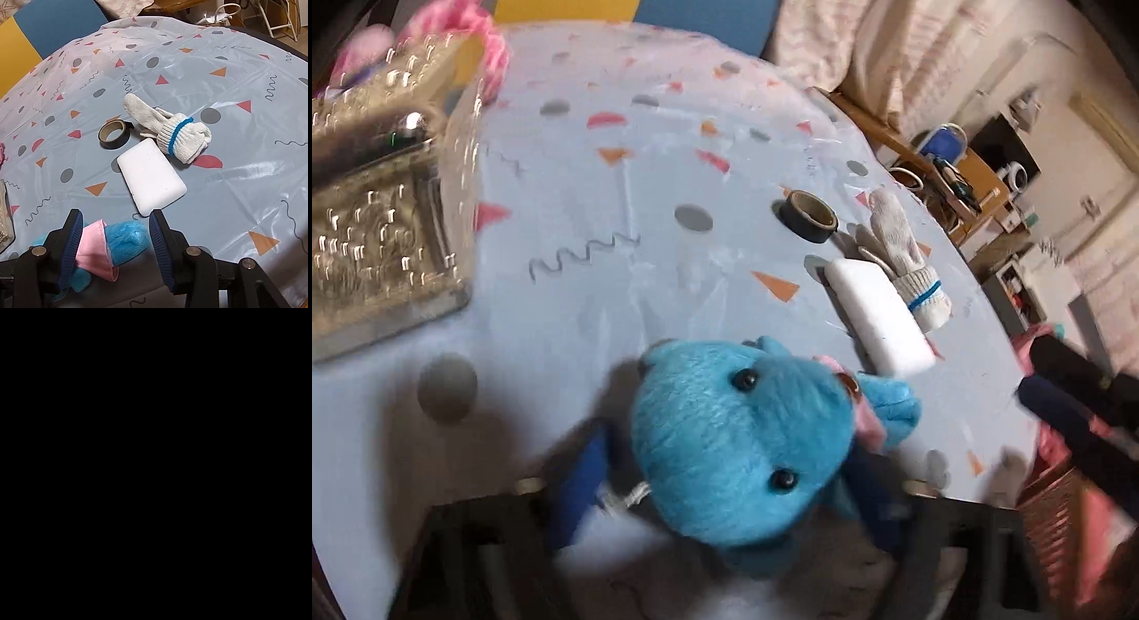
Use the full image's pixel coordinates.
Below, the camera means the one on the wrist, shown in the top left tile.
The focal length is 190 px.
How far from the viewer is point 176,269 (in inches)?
2.75

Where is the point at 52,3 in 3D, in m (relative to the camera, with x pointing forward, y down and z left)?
(0.620, -0.740, 0.431)

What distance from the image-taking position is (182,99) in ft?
1.034

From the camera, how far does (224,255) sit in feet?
0.537

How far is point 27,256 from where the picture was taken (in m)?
0.059

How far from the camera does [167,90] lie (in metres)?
0.339

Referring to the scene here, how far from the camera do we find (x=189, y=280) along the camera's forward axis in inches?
2.59

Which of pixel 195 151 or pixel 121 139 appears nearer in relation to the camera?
pixel 195 151

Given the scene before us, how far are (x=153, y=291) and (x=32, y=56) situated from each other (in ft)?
3.297

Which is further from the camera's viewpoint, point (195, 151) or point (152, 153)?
point (152, 153)

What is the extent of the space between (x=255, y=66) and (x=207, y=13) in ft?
2.312

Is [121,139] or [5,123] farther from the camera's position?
[5,123]

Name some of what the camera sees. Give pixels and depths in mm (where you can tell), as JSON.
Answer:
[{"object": "white knitted glove", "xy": [170, 128], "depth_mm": 228}, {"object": "patterned blue tablecloth", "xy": [261, 146], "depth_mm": 221}, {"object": "white sponge block", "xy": [151, 175], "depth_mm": 225}, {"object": "black tape roll", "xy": [113, 133]}]

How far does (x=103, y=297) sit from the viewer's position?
164mm

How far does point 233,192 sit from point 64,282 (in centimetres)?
18.8

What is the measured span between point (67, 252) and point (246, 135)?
243mm

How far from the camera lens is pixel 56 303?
0.543ft

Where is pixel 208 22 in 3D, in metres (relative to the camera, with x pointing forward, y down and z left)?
(0.748, -0.622, -0.292)
